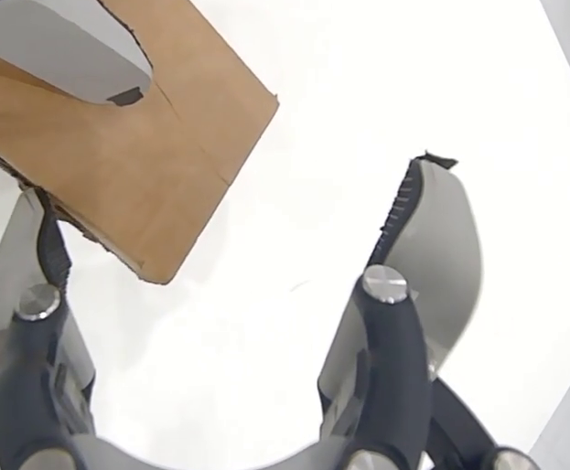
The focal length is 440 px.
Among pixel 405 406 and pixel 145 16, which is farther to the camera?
pixel 145 16

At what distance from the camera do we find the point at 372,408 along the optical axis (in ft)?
0.240

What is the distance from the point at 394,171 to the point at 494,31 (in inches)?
5.39

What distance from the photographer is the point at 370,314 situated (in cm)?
8.7

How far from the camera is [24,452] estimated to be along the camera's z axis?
0.063 meters

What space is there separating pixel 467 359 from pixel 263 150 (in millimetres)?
268

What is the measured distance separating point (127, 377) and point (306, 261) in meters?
0.124

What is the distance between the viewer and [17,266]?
91mm

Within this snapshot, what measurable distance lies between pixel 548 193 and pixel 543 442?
180.2 centimetres

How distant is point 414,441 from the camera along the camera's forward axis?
0.232 ft

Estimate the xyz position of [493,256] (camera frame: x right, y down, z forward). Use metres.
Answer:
(0.167, 0.018, 0.384)

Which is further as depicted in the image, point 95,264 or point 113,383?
point 113,383

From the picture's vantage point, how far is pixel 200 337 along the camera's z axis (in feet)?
0.843

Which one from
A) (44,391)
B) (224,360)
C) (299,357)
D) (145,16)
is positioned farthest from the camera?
(299,357)

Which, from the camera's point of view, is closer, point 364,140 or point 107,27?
point 107,27

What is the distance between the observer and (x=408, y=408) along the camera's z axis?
0.074 m

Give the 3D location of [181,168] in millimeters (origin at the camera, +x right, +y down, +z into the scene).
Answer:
(-32, -19, 128)

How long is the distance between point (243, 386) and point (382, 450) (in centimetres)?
22.5

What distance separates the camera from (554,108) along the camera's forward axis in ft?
1.257

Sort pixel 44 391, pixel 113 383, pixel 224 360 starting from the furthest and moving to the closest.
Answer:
pixel 224 360 → pixel 113 383 → pixel 44 391

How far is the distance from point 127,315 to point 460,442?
187mm

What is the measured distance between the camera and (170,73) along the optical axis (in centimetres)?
12.5

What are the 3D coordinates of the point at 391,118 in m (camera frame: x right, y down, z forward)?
(0.067, -0.076, 0.294)
